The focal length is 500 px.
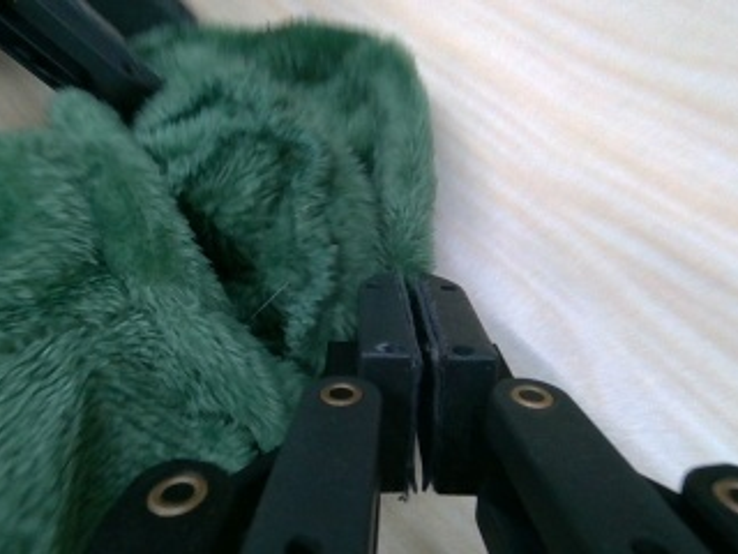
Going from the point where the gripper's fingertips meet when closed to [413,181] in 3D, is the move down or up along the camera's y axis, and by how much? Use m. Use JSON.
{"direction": "up", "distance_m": 0.029}

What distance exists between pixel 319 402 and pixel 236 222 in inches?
2.28

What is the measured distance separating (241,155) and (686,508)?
0.105 metres

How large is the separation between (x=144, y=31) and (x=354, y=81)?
75 mm

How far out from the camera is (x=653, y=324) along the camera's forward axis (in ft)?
0.408

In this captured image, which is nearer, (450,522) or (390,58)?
(450,522)

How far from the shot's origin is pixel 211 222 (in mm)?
113

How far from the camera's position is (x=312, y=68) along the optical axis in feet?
0.483

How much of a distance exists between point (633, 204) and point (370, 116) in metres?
0.076

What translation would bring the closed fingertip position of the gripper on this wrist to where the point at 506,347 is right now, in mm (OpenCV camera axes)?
(28, 11, 12)

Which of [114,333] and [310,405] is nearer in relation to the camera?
[310,405]

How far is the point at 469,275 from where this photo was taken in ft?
0.436

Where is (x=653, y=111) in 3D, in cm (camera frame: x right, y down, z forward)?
(8.5, -5.0, 15.2)

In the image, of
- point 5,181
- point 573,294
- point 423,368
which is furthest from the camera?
point 573,294

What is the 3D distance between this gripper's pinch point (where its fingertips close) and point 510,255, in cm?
4.1

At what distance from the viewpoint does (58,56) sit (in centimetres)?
11.1

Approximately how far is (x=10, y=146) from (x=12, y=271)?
0.036 metres

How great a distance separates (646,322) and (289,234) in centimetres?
9.0

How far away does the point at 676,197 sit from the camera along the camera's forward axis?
0.139 meters

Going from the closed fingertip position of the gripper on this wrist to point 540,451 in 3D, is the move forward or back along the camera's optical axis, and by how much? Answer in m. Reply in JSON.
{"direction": "back", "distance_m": 0.054}

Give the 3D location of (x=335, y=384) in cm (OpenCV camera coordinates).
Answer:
(-0.5, 1.5, 7.1)

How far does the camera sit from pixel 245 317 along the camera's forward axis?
110 millimetres

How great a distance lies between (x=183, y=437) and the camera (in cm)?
9.5

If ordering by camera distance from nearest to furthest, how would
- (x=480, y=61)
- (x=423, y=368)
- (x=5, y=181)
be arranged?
(x=423, y=368) < (x=5, y=181) < (x=480, y=61)

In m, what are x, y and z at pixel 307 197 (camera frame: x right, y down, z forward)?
(-0.014, -0.018, 0.112)

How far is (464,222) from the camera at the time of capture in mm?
140
